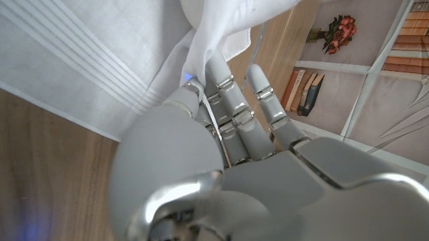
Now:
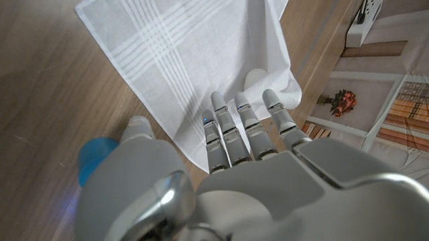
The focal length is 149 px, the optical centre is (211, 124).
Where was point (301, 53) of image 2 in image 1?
out of view
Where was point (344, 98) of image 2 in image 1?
[341, 26]
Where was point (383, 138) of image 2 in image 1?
[390, 70]
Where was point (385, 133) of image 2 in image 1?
[393, 63]
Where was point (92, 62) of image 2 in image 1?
out of view
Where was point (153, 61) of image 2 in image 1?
out of view
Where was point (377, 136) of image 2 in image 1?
[383, 69]
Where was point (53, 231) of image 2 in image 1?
out of view
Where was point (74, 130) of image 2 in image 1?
out of view
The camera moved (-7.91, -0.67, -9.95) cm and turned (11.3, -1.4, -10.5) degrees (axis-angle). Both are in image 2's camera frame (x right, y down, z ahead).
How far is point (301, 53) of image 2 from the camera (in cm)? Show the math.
Same point in image 1: out of view, so can't triangulate
Estimated depth ≈ 38.5 cm
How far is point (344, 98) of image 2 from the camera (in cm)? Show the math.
Same point in image 1: (341, 26)
Lens distortion: small, but non-square pixels can throw off triangulation
Estimated depth ≈ 53.5 cm
